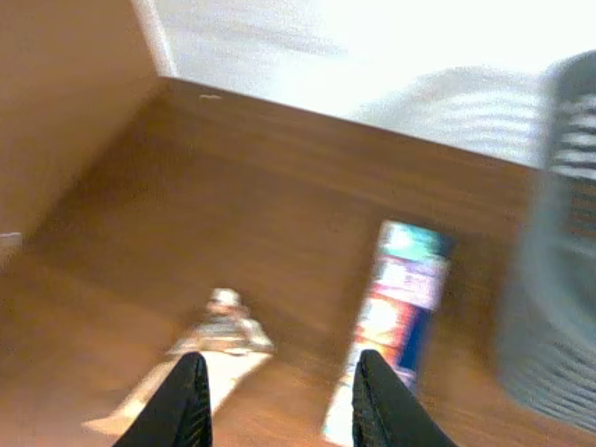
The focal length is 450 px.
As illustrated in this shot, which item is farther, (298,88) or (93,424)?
(298,88)

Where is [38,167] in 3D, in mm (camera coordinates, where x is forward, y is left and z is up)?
(671, 385, 83)

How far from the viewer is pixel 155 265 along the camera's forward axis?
0.638m

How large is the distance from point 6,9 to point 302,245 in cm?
47.9

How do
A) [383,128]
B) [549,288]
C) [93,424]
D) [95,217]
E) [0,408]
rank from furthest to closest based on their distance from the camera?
1. [383,128]
2. [95,217]
3. [0,408]
4. [93,424]
5. [549,288]

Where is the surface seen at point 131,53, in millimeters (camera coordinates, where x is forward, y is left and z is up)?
(766, 283, 289)

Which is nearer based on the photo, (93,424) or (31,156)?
(93,424)

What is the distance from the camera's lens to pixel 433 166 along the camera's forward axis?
0.698m

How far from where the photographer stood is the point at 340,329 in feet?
1.846

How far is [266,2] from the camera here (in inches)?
25.34

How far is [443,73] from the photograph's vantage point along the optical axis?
616 mm

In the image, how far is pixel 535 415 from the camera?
48.8cm

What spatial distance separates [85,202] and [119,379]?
0.976 ft

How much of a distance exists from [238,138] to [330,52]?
0.688ft

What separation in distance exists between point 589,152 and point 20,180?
0.753 metres

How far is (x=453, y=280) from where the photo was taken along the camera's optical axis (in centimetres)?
58.7

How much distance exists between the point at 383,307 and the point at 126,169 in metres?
0.482

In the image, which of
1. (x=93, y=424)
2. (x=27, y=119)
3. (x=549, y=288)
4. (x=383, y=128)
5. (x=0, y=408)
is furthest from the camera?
(x=383, y=128)

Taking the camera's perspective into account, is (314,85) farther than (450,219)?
Yes

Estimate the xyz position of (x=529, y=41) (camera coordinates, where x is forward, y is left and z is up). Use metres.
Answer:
(0.533, -0.279, 0.219)

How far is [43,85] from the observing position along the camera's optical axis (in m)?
0.635

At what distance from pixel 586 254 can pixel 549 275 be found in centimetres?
32.3

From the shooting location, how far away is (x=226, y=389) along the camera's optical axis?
0.522 m
